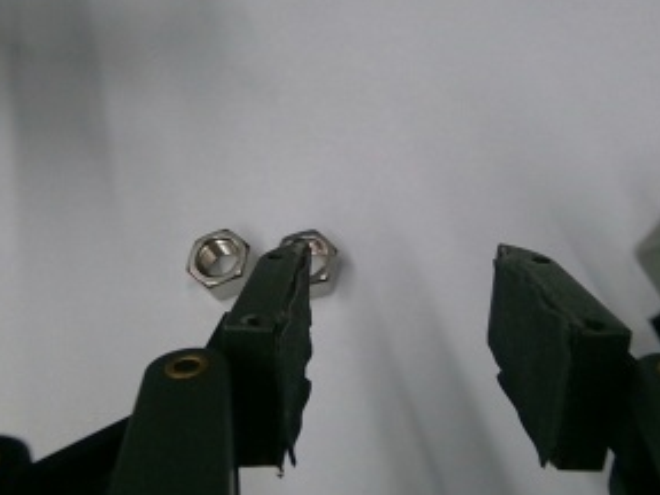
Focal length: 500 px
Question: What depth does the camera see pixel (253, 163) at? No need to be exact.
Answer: 20 cm

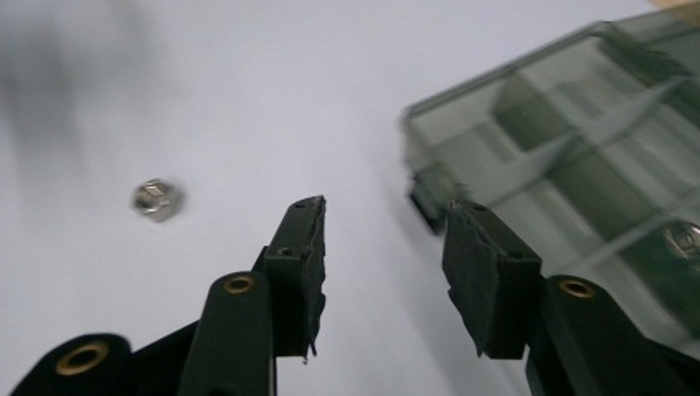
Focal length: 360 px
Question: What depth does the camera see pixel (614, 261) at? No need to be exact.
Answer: 17 cm

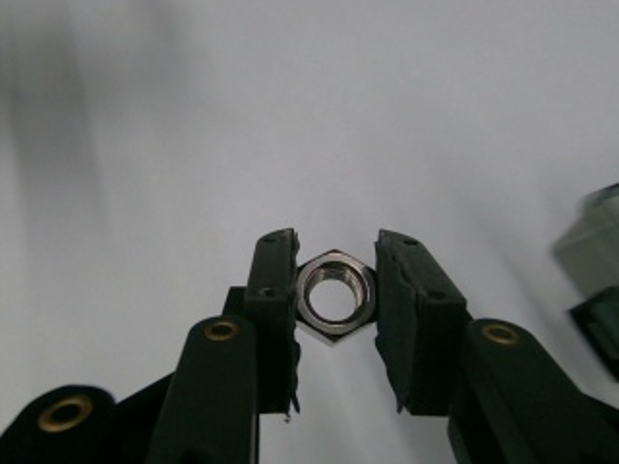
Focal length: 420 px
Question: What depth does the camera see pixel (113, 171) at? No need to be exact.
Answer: 21 cm

